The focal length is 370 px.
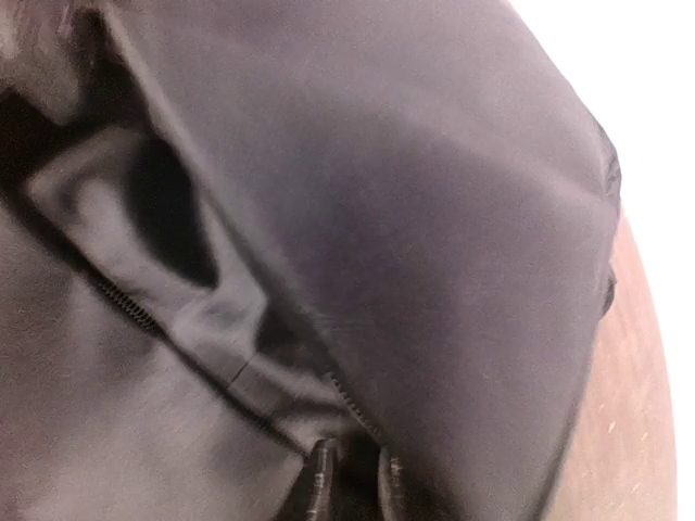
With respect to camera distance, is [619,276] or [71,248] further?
[619,276]

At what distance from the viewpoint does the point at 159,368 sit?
4.87 inches

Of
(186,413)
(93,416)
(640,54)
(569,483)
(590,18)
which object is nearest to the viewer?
(93,416)

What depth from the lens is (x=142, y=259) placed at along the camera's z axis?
0.411 ft

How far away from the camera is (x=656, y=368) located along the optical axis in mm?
310

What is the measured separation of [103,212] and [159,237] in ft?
0.082

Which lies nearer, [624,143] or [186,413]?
[186,413]

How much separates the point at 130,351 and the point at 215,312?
3.8 cm

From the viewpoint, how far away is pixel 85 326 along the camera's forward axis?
109 millimetres

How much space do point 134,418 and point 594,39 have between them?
0.538 meters

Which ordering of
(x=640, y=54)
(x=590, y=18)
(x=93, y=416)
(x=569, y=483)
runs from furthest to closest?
1. (x=590, y=18)
2. (x=640, y=54)
3. (x=569, y=483)
4. (x=93, y=416)

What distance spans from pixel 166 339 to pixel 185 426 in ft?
0.114

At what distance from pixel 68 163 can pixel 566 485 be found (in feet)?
1.254

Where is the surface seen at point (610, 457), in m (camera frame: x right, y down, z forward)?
(0.245, 0.189, 0.254)

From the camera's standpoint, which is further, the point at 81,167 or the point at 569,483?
the point at 569,483

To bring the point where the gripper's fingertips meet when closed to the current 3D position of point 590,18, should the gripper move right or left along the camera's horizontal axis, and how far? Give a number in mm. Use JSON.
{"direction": "right", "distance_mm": 286}

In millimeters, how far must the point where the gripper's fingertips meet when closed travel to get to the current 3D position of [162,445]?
78

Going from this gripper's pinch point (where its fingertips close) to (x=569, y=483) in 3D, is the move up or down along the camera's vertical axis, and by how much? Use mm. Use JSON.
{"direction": "down", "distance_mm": 133}

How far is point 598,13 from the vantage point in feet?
0.996

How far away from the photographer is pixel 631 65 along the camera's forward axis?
0.980 ft

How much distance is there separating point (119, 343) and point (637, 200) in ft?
1.641

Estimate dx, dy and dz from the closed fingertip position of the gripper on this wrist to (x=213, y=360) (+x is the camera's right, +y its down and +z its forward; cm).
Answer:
(-5.8, -1.3, 4.6)

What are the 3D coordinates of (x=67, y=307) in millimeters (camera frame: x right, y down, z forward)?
(-104, 18, 106)

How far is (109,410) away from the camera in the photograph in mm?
106

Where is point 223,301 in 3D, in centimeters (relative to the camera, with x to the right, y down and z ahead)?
(-5.2, 1.7, 14.1)

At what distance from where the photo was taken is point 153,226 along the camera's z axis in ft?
0.422

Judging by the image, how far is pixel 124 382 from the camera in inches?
4.46
